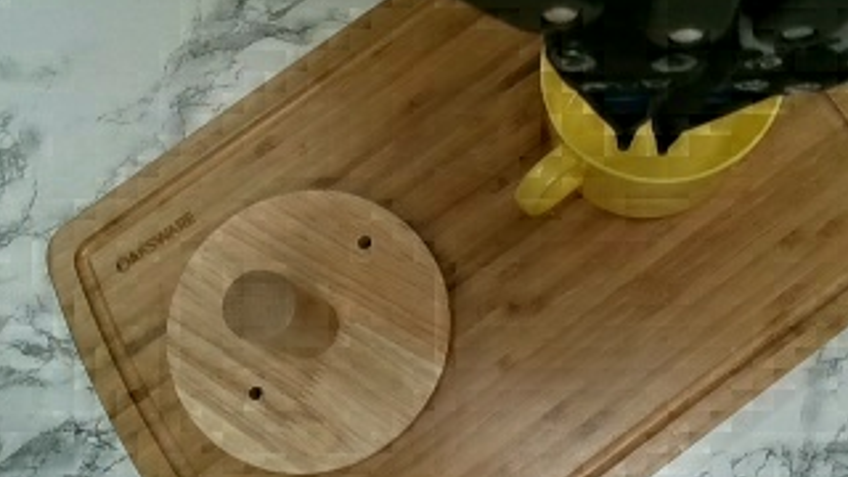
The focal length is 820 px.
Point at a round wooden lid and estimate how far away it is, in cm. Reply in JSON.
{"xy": [311, 329], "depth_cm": 37.1}
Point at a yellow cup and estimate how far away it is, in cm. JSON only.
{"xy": [647, 186], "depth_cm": 37.1}
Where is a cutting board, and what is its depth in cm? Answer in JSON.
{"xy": [589, 364], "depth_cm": 42.3}
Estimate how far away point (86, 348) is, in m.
0.446
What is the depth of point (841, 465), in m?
0.417
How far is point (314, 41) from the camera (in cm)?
47.4
